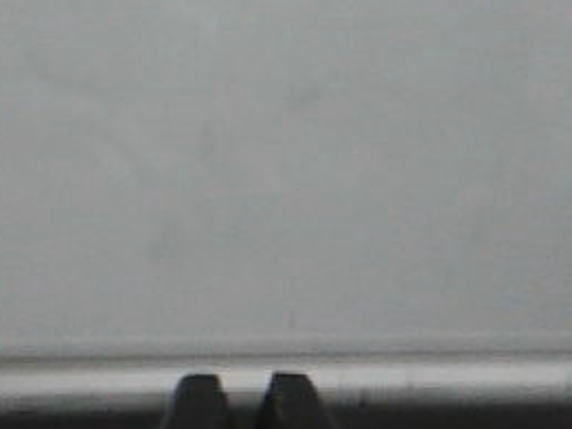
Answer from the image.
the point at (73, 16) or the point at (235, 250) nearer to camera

point at (73, 16)

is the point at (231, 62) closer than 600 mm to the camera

yep

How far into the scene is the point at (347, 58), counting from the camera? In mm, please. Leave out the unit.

256

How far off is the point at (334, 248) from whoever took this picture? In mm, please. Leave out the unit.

281

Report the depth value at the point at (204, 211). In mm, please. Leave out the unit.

269

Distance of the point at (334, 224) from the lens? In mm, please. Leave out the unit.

278

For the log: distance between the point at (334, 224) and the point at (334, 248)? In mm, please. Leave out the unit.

7

